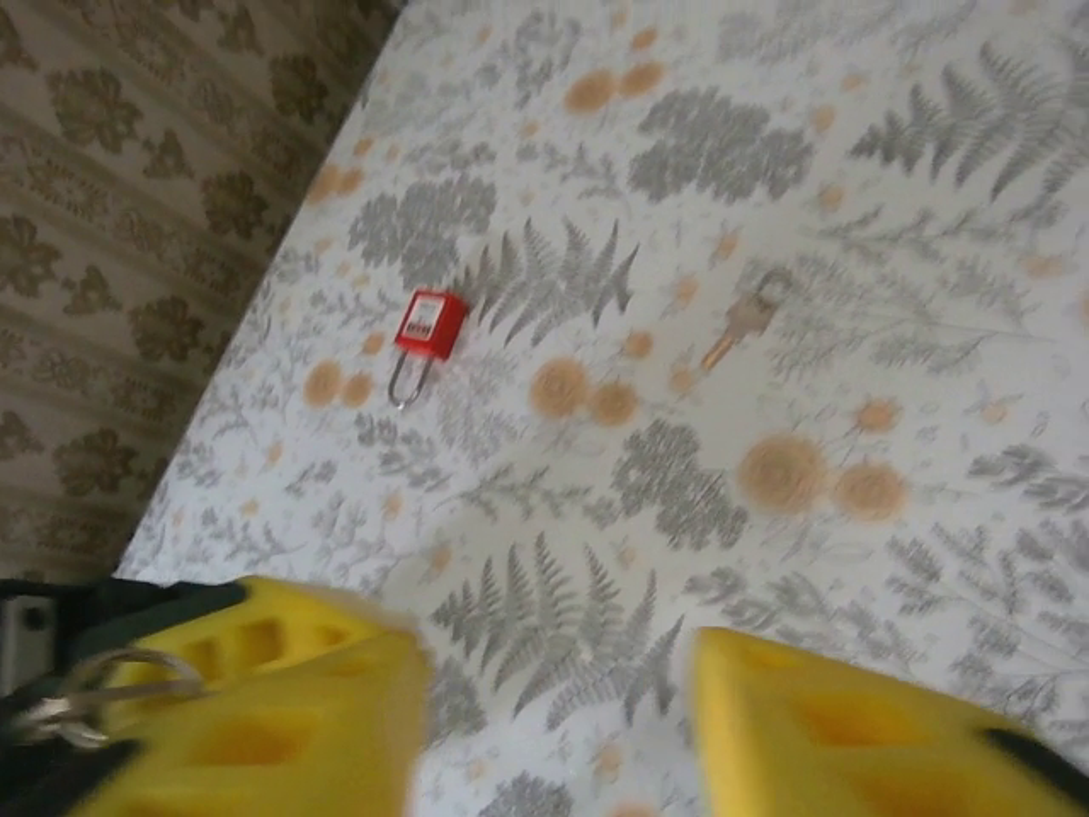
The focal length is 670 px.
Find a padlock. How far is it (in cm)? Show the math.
Location: (433, 319)
Edges: (397, 407), (444, 293)
Size in pixels = sqrt((444 - 397)^2 + (407 - 293)^2) = 123 px
Actual size: about 8.7 cm
Distance = focal length * actual size / size in pixels = 670 * 8.7 / 123 = 47.4 cm
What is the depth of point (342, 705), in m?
0.070
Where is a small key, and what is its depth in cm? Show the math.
Location: (751, 315)
Edges: (702, 364), (788, 278)
Size in pixels = sqrt((788 - 702)^2 + (364 - 278)^2) = 122 px
Actual size: about 6.8 cm
Distance = focal length * actual size / size in pixels = 670 * 6.8 / 122 = 37.3 cm
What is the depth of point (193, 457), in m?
0.580
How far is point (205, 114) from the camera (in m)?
0.620
